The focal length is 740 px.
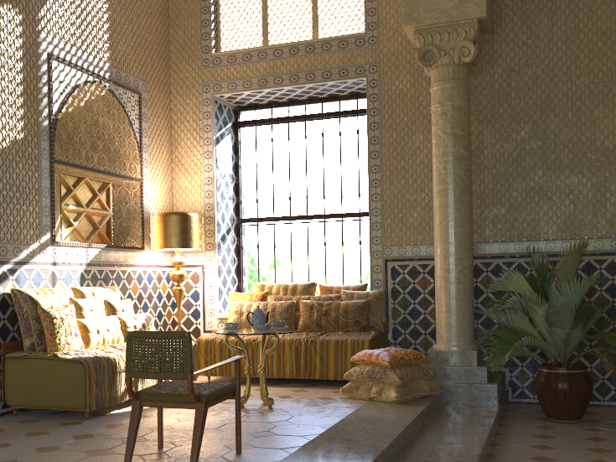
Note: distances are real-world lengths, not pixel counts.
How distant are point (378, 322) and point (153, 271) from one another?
402 centimetres

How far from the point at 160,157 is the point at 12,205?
13.3ft

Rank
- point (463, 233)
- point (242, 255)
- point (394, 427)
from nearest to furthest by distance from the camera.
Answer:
point (394, 427) < point (463, 233) < point (242, 255)

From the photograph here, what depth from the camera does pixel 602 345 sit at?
30.5ft

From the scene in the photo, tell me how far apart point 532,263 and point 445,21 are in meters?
3.74

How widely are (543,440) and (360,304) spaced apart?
367cm

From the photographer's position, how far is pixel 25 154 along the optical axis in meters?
9.76

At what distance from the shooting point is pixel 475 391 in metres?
10.5

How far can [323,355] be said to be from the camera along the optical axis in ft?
36.6

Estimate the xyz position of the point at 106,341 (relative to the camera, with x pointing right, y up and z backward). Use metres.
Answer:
(-2.73, -1.50, -9.92)

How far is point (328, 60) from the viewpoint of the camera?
12794mm

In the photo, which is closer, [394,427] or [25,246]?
[394,427]

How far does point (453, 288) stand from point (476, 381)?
1.38 meters

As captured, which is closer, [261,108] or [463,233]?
[463,233]

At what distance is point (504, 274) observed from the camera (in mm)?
11692

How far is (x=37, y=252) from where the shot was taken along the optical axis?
32.4 ft

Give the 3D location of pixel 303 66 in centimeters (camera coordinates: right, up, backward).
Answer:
(-8, 281, -1293)

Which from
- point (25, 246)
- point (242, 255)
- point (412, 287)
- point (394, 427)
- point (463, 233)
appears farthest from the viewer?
point (242, 255)

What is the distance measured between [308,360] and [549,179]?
182 inches

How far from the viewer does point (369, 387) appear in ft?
32.3

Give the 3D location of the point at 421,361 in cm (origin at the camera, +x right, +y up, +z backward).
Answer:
(154, -177, -1002)

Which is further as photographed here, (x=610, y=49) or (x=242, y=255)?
(x=242, y=255)

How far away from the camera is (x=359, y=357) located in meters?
10.1
